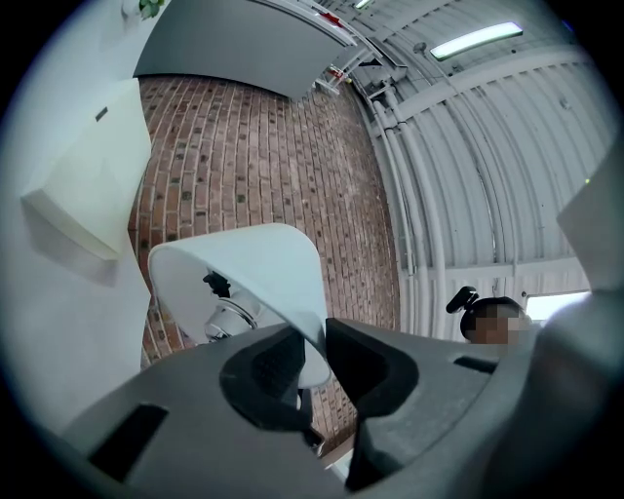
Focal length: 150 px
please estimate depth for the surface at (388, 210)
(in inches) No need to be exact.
58in
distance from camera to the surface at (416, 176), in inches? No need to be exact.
47in
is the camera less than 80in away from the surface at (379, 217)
yes
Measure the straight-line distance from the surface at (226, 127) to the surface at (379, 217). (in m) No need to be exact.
1.38m
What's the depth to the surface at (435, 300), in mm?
1126mm
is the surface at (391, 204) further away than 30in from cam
yes
